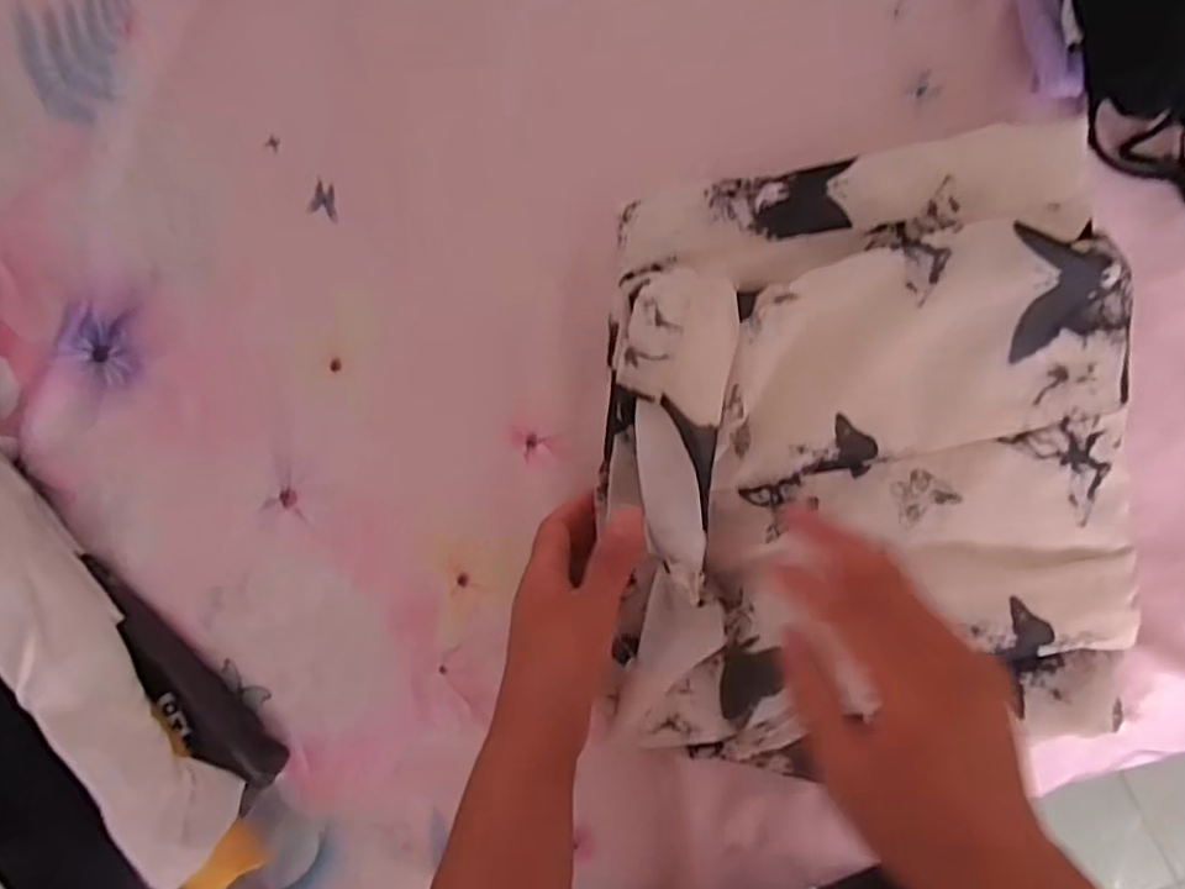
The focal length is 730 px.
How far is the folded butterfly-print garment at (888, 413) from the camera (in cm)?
37.2
